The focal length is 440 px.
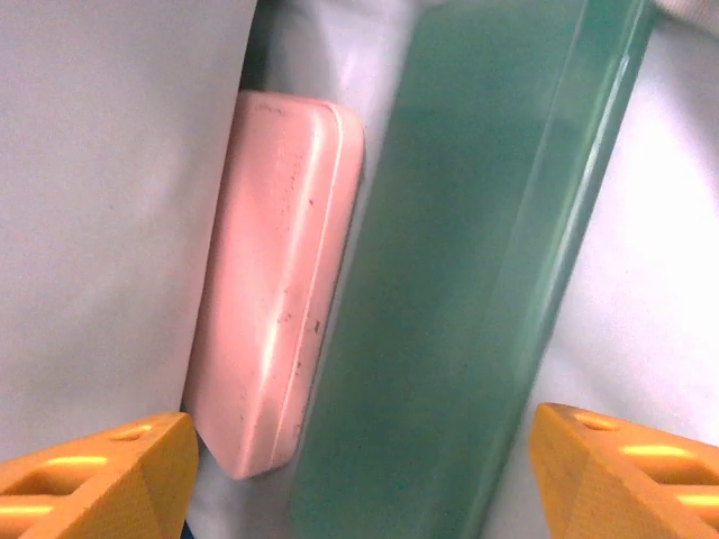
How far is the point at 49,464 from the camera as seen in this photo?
0.232ft

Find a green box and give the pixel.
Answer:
(473, 280)

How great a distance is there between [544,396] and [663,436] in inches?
2.35

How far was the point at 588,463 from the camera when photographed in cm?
7.0

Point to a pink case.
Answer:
[282,280]

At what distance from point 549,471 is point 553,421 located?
0.01m

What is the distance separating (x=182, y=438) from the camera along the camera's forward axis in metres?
0.09

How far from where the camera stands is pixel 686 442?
0.233ft

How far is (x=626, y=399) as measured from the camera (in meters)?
0.12

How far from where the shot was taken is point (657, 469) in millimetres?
72

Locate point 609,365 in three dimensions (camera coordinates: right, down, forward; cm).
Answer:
(7.1, 2.7, 12.1)

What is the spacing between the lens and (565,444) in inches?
3.06

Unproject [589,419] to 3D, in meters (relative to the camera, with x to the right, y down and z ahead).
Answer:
(0.044, 0.028, 0.081)

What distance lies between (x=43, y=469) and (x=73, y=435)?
0.12 metres

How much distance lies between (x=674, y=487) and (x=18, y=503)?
0.295 ft

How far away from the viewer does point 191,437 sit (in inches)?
3.65
